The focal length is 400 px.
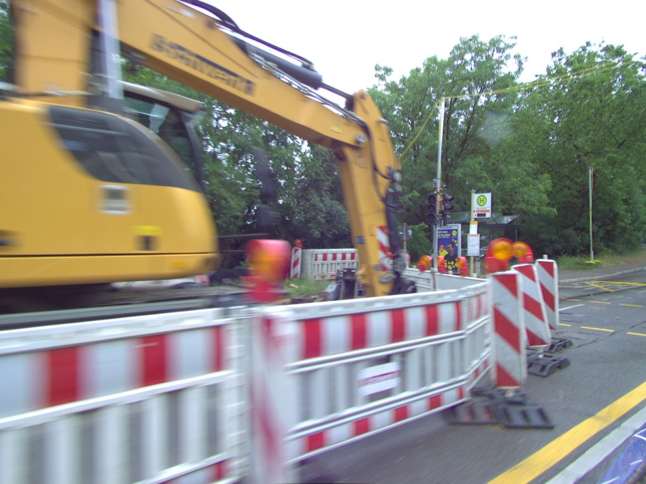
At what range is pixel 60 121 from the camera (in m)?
2.56

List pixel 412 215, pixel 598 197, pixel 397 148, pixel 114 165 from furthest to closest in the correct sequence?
pixel 598 197, pixel 412 215, pixel 397 148, pixel 114 165

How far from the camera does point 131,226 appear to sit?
9.02 feet

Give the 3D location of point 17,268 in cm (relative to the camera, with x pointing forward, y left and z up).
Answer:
(241, 183, -15)

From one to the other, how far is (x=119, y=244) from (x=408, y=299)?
6777 millimetres

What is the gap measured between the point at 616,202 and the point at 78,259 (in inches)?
1279

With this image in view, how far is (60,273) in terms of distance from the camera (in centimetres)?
252

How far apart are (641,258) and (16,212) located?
122 ft

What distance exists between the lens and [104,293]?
11.4 feet

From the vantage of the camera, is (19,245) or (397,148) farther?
(397,148)

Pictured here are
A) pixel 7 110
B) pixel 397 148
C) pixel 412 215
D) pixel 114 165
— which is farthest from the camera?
pixel 412 215

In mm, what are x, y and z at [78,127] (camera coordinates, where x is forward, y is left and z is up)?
(2591, 1577, 715)

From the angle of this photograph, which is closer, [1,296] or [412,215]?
[1,296]

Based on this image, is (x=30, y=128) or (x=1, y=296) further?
(x=1, y=296)

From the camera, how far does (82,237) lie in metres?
2.58

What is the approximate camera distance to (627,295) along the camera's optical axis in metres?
12.1

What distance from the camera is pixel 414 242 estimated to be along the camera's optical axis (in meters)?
21.7

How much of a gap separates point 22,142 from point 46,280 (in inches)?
32.0

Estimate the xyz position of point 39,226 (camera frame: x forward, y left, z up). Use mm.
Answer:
(2470, 1738, 92)

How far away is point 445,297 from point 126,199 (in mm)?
5938

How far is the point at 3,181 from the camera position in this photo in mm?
2378

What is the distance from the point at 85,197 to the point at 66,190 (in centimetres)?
11

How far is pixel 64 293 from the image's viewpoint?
3.15m
